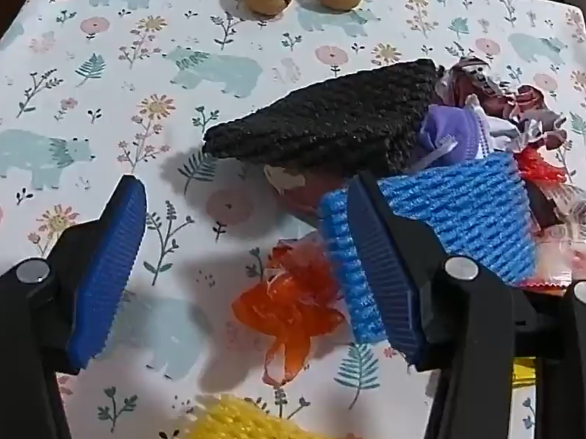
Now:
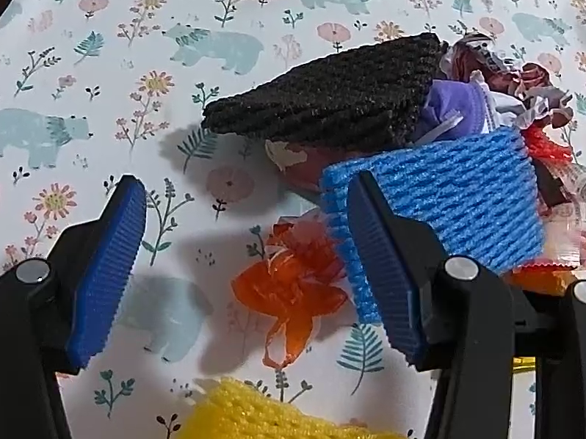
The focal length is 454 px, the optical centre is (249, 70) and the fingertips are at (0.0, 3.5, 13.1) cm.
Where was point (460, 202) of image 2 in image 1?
[454, 227]
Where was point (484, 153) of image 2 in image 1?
[478, 177]
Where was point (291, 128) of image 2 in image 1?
[290, 154]
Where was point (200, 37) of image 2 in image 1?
[200, 59]
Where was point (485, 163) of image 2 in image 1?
[479, 187]
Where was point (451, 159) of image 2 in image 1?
[445, 185]
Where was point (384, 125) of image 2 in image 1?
[380, 152]
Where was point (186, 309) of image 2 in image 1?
[188, 328]
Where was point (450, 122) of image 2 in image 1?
[445, 147]
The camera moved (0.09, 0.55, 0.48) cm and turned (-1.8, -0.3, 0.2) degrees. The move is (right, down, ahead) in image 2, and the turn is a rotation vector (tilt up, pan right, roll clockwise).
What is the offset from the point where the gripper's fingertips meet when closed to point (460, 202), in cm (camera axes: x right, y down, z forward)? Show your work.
Same point in image 1: (454, 227)
Lens distortion: too large to triangulate
Estimated depth ≈ 14.3 cm
Right of the camera ≈ 7.5 cm
Down from the camera ≈ 4.7 cm
From the fingertips = (right, down, depth) - fingertips = (7.5, 4.7, 14.3) - (0.0, 3.5, 13.1) = (7.5, 1.2, 1.2) cm
If I closed now, would that point be between the fingertips? no
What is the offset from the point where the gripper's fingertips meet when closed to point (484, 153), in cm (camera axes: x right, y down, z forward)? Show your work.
Same point in image 1: (478, 177)
Lens distortion: too large to triangulate
Estimated depth ≈ 15.4 cm
Right of the camera ≈ 8.9 cm
Down from the camera ≈ 3.1 cm
From the fingertips = (right, down, depth) - fingertips = (8.9, 3.1, 15.4) - (0.0, 3.5, 13.1) = (8.9, -0.4, 2.3) cm
If I closed now, would that point be between the fingertips? no
